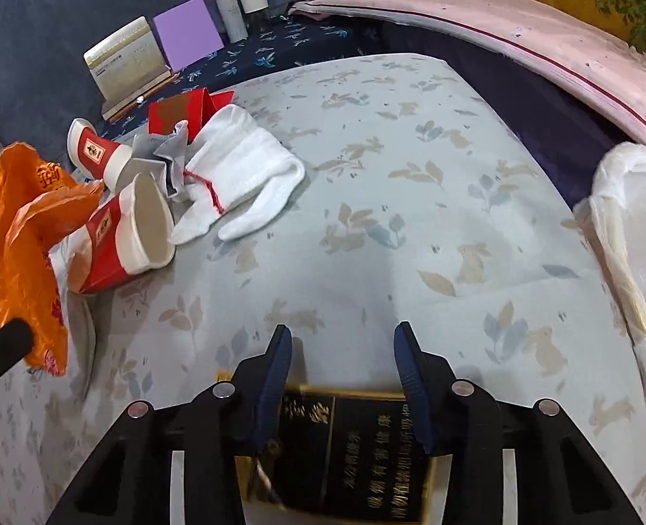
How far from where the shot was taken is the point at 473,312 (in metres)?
0.118

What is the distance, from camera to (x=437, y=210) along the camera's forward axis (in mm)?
153

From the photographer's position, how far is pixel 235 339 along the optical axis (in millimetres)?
139

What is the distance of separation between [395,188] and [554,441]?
0.495 feet

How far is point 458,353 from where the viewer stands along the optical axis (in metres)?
0.111

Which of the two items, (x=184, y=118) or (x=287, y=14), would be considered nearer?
(x=184, y=118)

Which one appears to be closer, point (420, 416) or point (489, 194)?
point (420, 416)

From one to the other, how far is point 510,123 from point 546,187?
17.61 inches

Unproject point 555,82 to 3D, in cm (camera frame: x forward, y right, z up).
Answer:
(21.5, 26.1, 20.8)

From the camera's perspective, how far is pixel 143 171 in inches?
6.34

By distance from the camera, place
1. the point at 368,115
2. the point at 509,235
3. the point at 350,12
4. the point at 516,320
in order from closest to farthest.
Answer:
the point at 516,320
the point at 509,235
the point at 368,115
the point at 350,12

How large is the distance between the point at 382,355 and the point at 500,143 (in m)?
0.169

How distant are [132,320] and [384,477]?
16.7cm

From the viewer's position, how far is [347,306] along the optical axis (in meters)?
0.135

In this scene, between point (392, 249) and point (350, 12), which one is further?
point (350, 12)

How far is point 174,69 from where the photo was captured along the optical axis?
61.7 centimetres

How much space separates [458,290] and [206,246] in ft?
0.478

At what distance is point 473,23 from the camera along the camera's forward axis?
0.271 metres

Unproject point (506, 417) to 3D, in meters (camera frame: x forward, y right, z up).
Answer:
(0.064, 0.051, -0.045)

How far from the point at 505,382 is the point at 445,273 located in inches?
2.28

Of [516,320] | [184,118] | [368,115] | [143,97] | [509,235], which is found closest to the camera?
[516,320]

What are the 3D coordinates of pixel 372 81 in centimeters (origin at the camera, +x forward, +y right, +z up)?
(26.0, 4.8, 18.4)

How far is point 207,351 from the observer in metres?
0.139
